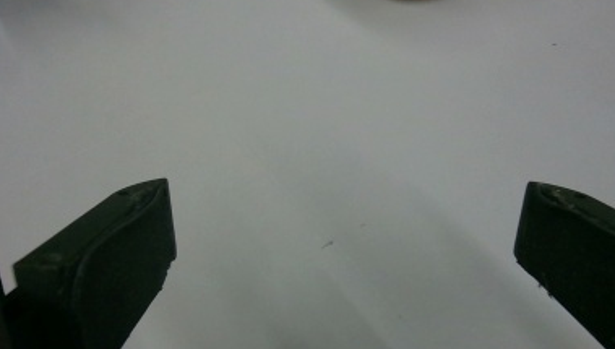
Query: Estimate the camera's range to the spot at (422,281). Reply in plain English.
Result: The camera is separated from the spot at (422,281) by 15.0 cm.
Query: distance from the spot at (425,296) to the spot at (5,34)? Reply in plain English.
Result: Straight-line distance, the spot at (425,296) to the spot at (5,34): 31.7 cm.
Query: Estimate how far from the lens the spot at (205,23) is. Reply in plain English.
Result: From where the picture was taken, the spot at (205,23) is about 26.1 cm away.
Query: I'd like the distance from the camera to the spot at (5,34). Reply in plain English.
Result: From the viewpoint of this photo, the spot at (5,34) is 24.9 cm away.
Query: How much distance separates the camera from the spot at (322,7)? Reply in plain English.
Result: The range from the camera to the spot at (322,7) is 27.7 cm.
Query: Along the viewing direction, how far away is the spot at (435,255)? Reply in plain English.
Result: Relative to the camera, the spot at (435,255) sits at a depth of 15.7 cm.
